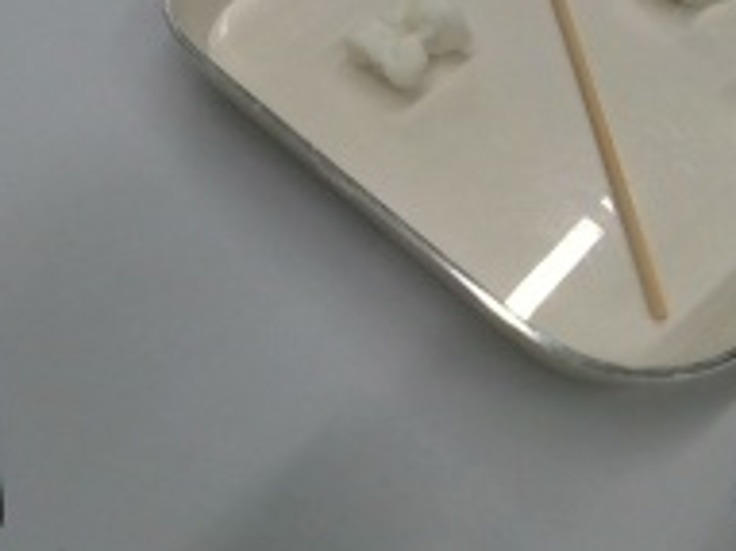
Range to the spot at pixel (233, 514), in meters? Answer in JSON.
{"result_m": 0.146}
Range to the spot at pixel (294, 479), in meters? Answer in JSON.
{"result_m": 0.150}
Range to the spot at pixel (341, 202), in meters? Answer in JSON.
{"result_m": 0.184}
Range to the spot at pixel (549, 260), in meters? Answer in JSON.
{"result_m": 0.177}
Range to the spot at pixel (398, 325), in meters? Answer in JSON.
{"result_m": 0.169}
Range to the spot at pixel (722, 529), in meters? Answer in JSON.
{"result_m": 0.152}
